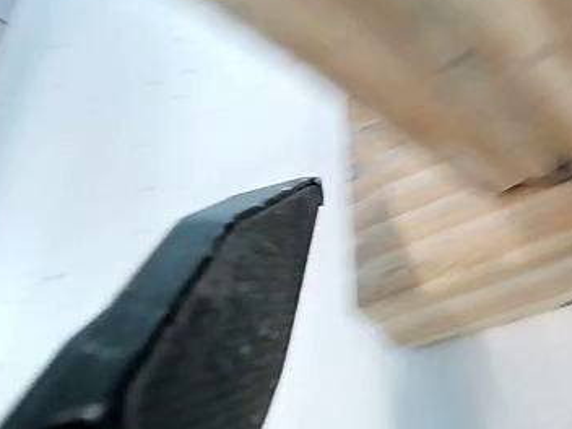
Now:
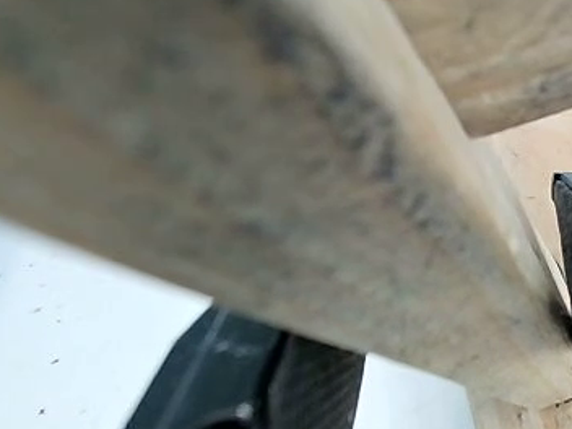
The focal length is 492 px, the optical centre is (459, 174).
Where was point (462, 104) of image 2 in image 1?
moved
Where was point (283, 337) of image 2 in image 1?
on the gripper
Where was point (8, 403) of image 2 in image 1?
out of view
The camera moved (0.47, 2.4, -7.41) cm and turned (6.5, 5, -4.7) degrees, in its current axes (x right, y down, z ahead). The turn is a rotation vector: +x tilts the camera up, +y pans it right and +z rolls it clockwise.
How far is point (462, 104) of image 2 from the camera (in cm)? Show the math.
Same point in image 1: it moved, so can't triangulate
Estimated depth ≈ 5.5 cm
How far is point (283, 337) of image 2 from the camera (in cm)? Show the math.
Same point in image 1: it moves with the camera, so can't triangulate
Estimated depth ≈ 6.1 cm
